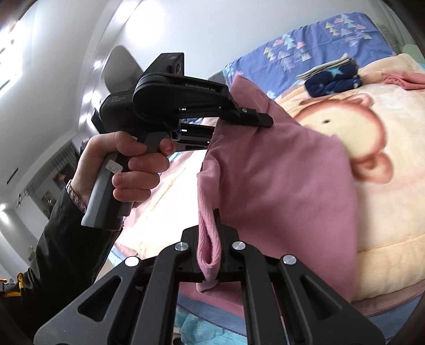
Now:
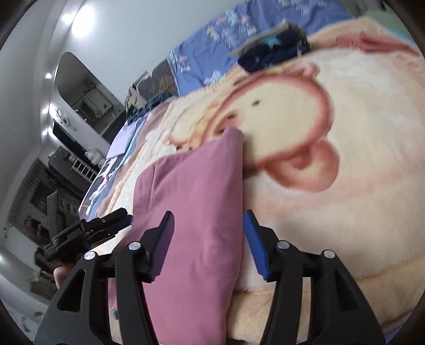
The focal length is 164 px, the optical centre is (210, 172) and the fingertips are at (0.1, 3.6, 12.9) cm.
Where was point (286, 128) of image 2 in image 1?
[355, 141]
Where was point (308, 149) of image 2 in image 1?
[373, 157]
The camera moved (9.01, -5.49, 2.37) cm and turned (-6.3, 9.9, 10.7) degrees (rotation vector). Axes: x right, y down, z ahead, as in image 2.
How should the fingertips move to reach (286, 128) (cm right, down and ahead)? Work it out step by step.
In image 1: (355, 141)
Lens distortion: too large to triangulate
Estimated depth ≈ 19.2 cm
Right of the camera ≈ 9.9 cm
Down from the camera ≈ -5.8 cm
From the fingertips = (right, down, depth) - fingertips = (9.9, -5.8, 19.2) - (0.1, 3.6, 12.9) = (9.8, -9.4, 6.3) cm
If I closed now, would that point be between the fingertips? no
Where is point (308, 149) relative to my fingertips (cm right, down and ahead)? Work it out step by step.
In image 1: (373, 157)
Lens distortion: too large to triangulate
Estimated depth ≈ 15.2 cm
Right of the camera ≈ 10.6 cm
Down from the camera ≈ -2.5 cm
From the fingertips = (right, down, depth) - fingertips = (10.6, -2.5, 15.2) - (0.1, 3.6, 12.9) = (10.5, -6.1, 2.3) cm
If I closed now, would that point be between the fingertips? no
